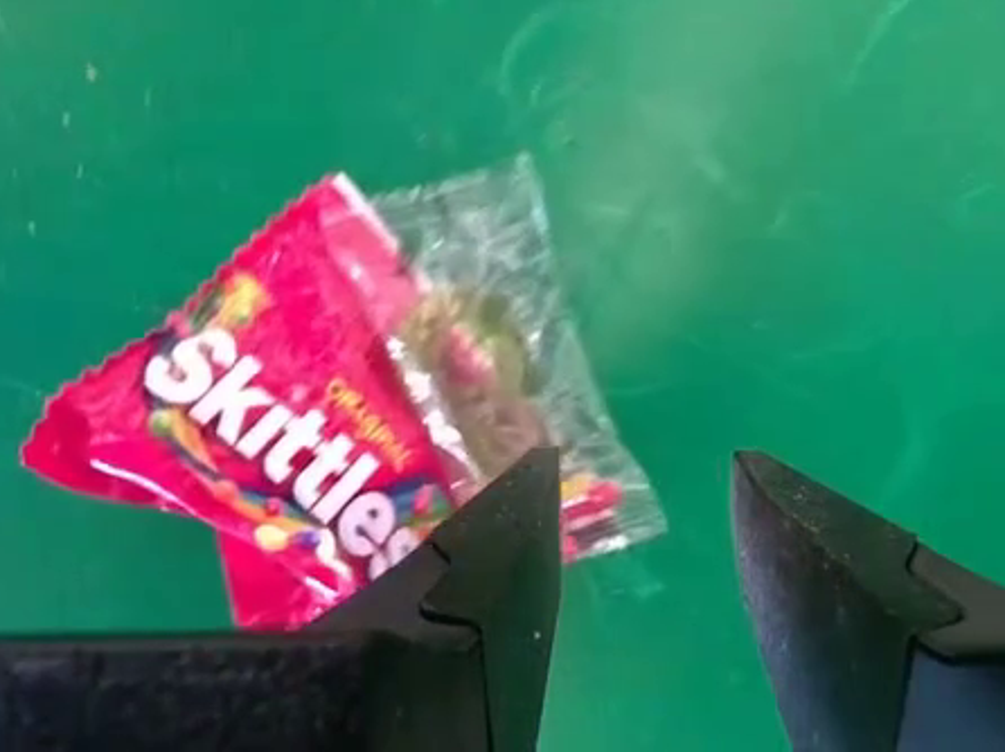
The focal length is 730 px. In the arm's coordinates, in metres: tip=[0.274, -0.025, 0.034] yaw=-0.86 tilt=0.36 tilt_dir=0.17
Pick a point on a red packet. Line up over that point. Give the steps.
Red packet: at (244, 424)
Going straight down, the gripper lands at: (602, 444)
Offset right in the image ≈ -0.064 m
Offset up in the image ≈ 0.007 m
Image right, in the arm's axes = (cos(yaw), sin(yaw)) = (cos(-0.86), sin(-0.86)) = (0.652, -0.758)
Image up, in the arm's axes = (-sin(yaw), cos(yaw)) = (0.758, 0.652)
Move = offset right × image right + offset up × image up = -0.064 × (0.652, -0.758) + 0.007 × (0.758, 0.652) = (-0.036, 0.053) m
Target = tip + move = (0.274, -0.025) + (-0.036, 0.053) = (0.238, 0.028) m
Distance to move = √((-0.036)² + 0.053²) = 0.064 m
Lined up before the move (within 0.02 m)? 0.064 ≥ 0.02, so no
